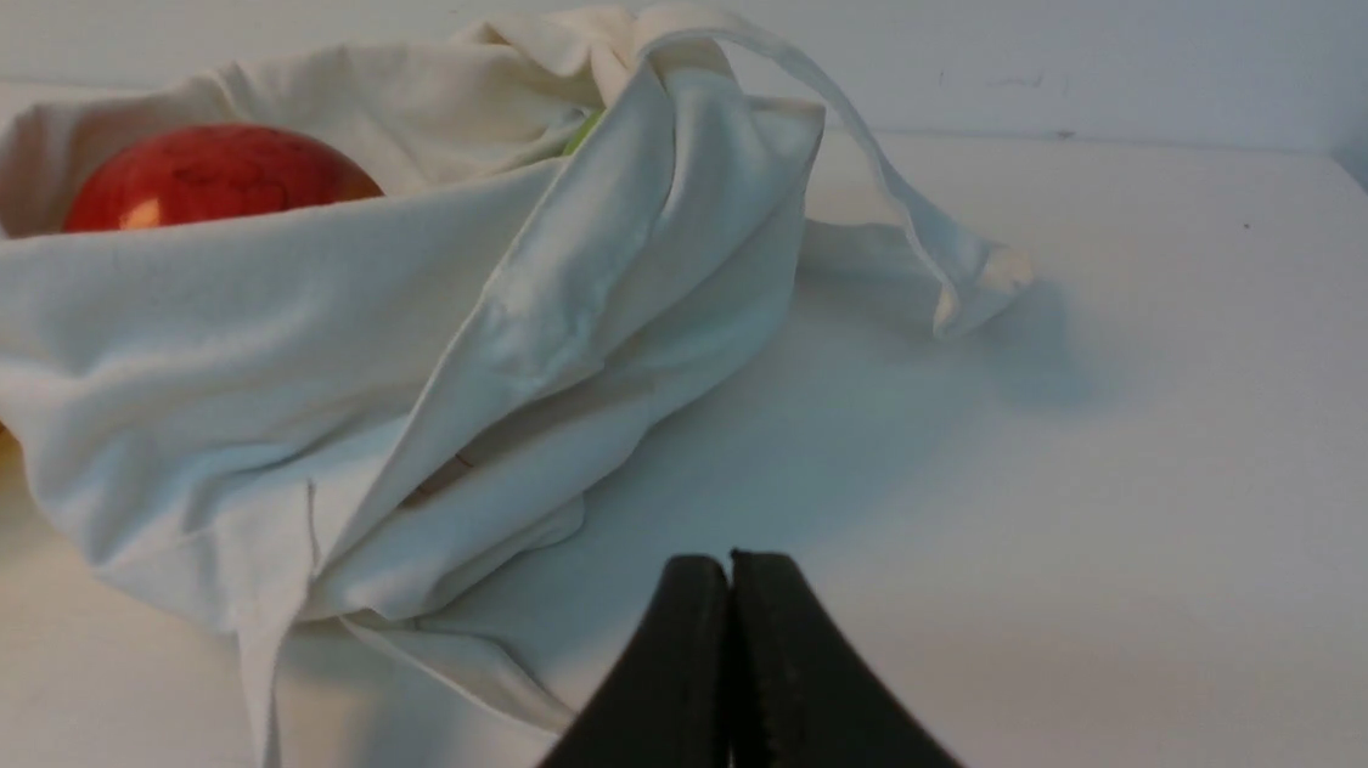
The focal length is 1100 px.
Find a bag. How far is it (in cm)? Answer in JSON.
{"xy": [322, 395], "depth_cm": 25.5}
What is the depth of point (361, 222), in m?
0.238
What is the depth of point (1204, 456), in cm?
36.8
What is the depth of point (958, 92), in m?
0.593
